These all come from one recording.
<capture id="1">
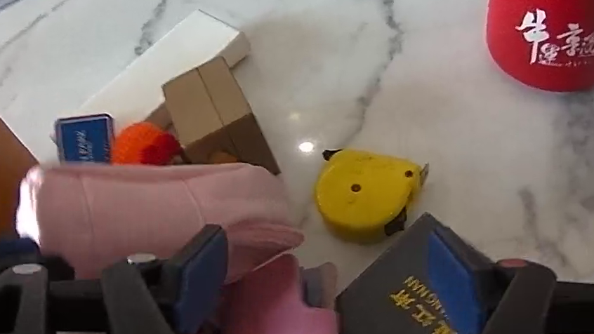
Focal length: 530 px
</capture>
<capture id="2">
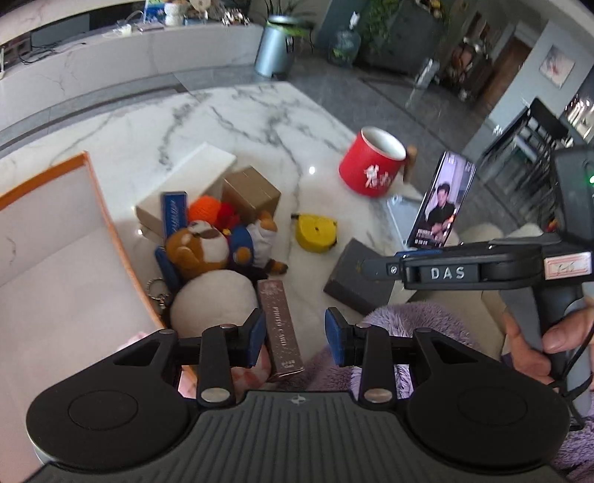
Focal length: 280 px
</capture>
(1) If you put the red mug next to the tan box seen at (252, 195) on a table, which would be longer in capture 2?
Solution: the red mug
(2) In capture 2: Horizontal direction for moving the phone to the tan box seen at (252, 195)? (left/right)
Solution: left
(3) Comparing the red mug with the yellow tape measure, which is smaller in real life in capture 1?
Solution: the yellow tape measure
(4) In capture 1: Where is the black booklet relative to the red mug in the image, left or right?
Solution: left
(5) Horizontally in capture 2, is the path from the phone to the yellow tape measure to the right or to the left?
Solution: left
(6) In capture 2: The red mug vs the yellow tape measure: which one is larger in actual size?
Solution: the red mug
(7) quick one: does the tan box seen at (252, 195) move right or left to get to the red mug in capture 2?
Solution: right
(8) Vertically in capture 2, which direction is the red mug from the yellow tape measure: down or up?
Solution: up
